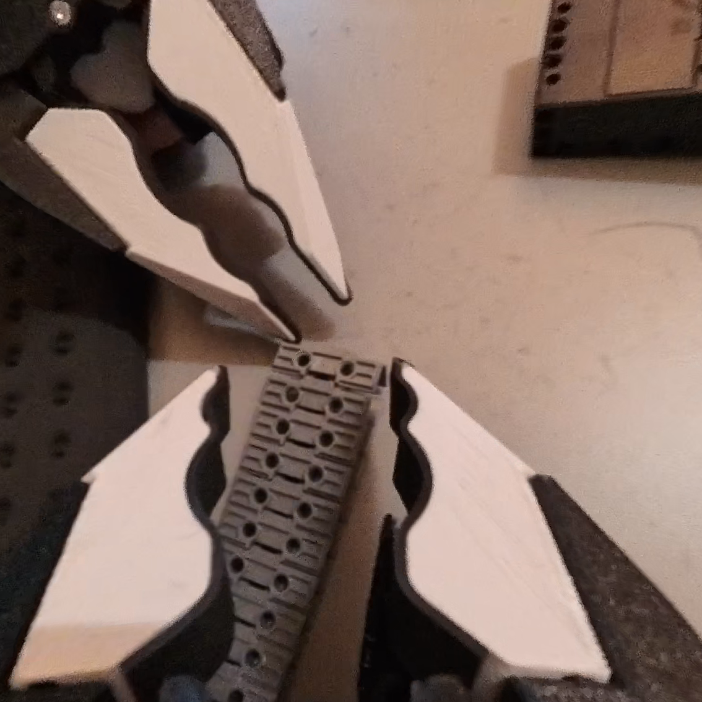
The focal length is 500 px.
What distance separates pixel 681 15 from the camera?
0.642 feet

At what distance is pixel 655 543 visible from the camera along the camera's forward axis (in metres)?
0.15

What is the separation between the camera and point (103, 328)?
19.9 cm

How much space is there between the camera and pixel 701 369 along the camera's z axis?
0.563 feet

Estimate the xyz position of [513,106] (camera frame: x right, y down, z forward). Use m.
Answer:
(0.067, -0.098, 0.231)

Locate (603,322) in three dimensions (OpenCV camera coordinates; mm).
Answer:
(88, -7, 184)

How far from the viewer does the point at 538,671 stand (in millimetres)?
58

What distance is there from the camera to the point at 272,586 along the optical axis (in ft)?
0.48

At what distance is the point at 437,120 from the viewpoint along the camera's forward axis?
23.6 centimetres

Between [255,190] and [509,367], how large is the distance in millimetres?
105

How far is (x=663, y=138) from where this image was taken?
199mm

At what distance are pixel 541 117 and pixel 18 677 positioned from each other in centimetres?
22.0

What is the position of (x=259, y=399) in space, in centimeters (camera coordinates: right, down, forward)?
(-3.6, 2.1, 19.3)

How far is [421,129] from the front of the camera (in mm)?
235

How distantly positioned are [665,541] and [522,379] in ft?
0.21
